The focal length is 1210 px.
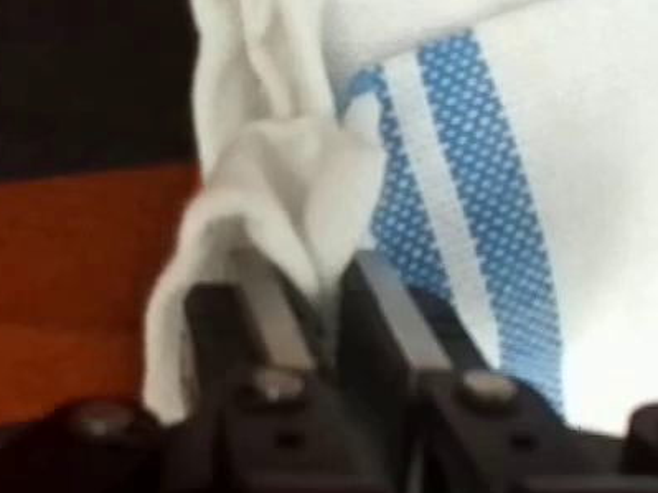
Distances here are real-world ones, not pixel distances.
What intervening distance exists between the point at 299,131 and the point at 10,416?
0.07 metres

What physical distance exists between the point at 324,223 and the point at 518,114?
36 mm

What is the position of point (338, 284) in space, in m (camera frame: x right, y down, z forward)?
(0.001, 0.005, 0.168)

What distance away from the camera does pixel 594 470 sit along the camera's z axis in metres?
0.12

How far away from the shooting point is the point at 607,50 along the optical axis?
7.17 inches

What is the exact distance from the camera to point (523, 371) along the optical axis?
7.52 inches

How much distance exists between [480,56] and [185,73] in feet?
0.14

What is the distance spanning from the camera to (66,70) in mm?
172

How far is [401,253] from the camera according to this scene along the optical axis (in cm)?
17.9

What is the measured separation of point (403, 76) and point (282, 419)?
0.211 ft

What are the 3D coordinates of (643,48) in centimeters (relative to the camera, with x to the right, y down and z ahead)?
(4.4, -2.8, 18.4)

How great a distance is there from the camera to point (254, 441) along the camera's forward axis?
0.12m

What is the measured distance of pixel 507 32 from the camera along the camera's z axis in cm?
17.7

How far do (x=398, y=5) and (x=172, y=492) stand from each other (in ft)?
0.27

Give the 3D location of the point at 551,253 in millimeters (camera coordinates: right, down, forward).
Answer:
(32, 1, 187)

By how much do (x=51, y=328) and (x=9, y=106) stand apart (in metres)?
0.04

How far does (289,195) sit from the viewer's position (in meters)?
0.16

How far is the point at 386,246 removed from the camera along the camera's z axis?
7.00 inches
